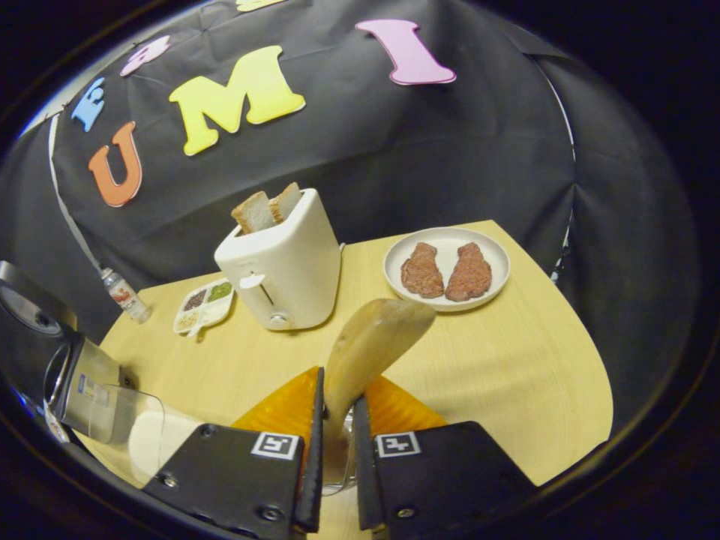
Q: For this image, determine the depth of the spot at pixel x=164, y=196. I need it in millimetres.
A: 511 mm
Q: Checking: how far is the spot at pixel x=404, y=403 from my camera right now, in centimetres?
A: 9.5 cm
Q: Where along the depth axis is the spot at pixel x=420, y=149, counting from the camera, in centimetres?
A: 48.1 cm
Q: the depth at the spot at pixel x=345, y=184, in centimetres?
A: 53.5 cm
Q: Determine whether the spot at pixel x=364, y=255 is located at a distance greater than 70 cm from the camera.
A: no
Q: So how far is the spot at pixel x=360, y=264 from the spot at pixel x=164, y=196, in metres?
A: 0.630 m
